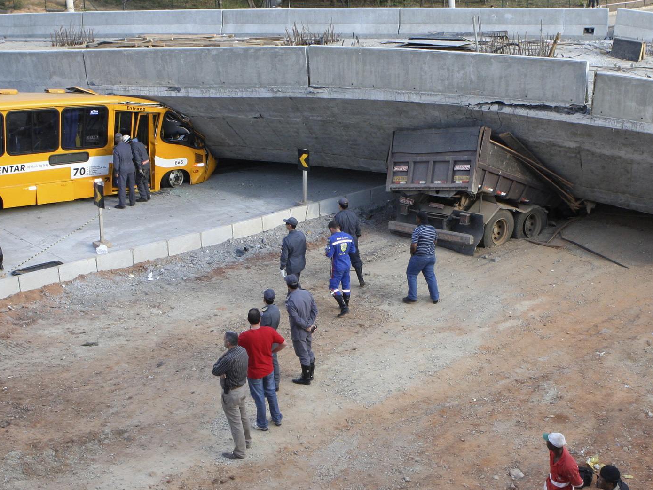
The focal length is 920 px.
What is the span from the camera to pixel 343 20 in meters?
22.5

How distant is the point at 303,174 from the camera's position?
18089mm

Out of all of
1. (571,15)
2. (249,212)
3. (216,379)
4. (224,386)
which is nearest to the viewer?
(224,386)

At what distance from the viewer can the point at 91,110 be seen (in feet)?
57.8

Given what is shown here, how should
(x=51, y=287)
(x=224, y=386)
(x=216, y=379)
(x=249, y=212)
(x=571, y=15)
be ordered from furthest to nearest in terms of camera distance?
(x=571, y=15) → (x=249, y=212) → (x=51, y=287) → (x=216, y=379) → (x=224, y=386)

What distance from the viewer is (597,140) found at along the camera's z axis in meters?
15.8

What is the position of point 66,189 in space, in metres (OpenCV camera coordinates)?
(-4.91, -1.06, 17.83)

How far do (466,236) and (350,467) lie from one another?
726 centimetres

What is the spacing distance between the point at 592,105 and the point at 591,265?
9.11ft

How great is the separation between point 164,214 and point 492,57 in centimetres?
686

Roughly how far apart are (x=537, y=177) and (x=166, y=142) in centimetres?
767

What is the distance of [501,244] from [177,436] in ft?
27.3

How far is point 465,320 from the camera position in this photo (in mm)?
13518

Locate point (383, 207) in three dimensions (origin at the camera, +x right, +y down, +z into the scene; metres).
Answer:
(1.18, -0.78, 18.83)

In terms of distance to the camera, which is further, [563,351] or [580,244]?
[580,244]

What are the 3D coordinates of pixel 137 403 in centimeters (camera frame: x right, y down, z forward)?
(-222, 187, 1122)

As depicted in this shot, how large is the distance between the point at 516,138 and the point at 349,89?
3358mm

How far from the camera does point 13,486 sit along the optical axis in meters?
9.54

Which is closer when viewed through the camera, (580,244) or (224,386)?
(224,386)

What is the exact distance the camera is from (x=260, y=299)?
1432 cm

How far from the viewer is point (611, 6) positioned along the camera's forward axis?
164 feet

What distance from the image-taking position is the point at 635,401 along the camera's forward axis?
36.0 feet

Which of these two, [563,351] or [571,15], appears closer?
[563,351]
